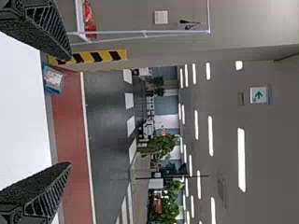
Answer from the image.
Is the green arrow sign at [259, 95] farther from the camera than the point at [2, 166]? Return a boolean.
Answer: True
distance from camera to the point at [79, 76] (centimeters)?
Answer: Approximately 291.3 centimeters
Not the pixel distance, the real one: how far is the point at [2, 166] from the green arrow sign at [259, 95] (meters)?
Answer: Approximately 3.116 meters
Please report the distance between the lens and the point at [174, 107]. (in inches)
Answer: Approximately 439.1 inches
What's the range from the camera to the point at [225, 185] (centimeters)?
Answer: Approximately 513.5 centimeters
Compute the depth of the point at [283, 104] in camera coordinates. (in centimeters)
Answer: Approximately 258.4 centimeters
